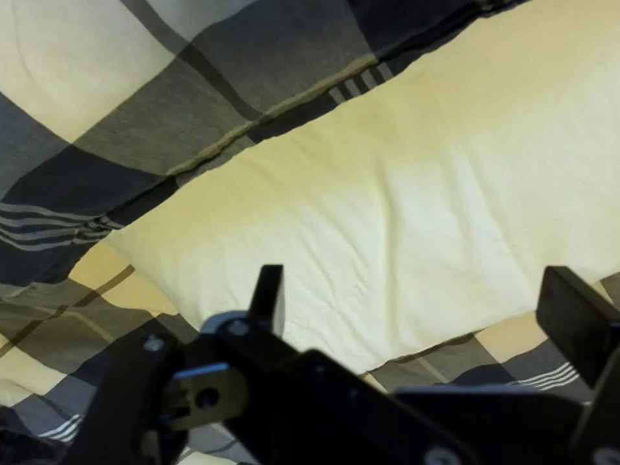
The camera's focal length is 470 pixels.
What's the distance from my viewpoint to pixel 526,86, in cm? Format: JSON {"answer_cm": 33.0}
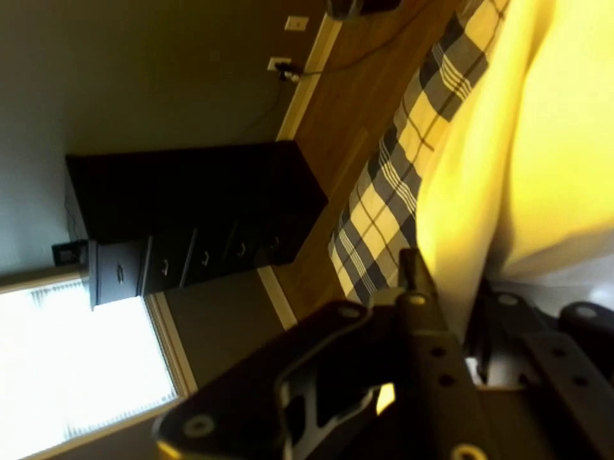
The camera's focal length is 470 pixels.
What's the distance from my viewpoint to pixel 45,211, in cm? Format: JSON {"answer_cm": 245.7}
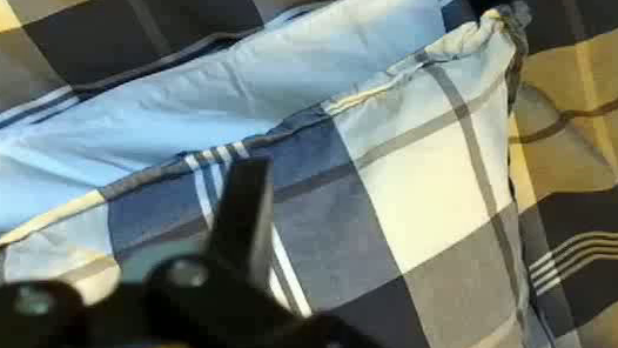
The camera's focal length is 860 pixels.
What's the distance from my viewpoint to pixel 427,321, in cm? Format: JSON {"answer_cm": 55.5}
